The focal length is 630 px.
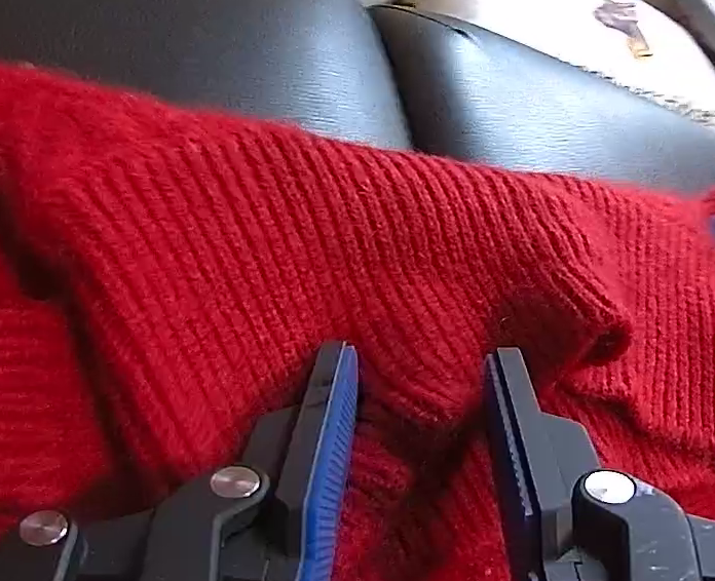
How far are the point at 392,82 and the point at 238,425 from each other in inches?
6.52

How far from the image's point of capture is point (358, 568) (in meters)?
0.113

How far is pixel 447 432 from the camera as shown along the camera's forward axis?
0.121 metres

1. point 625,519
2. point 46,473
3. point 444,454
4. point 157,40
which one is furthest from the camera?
point 157,40

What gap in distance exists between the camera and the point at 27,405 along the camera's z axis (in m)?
0.102

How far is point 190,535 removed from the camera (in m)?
0.074

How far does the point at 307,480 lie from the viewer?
0.280 ft

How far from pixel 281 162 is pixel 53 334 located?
57mm

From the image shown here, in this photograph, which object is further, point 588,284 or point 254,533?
point 588,284

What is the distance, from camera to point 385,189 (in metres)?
0.132

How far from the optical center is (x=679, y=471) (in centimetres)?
14.6

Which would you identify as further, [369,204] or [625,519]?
[369,204]

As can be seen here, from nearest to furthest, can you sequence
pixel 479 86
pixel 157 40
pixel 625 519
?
pixel 625 519, pixel 157 40, pixel 479 86

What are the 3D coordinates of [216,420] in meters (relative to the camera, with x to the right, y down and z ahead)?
(-0.025, 0.023, 0.108)

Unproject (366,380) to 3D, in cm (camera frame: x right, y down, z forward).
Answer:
(0.2, 1.8, 12.3)

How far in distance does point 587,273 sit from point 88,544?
0.364 ft

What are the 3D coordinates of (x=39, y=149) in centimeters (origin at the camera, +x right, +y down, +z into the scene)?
(-6.5, -2.6, 11.4)

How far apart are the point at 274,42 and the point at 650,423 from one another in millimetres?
175

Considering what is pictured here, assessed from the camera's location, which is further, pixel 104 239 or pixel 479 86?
pixel 479 86

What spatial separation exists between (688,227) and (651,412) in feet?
0.229

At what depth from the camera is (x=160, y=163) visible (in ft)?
0.392

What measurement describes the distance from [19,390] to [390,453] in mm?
71

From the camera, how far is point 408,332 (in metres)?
0.126
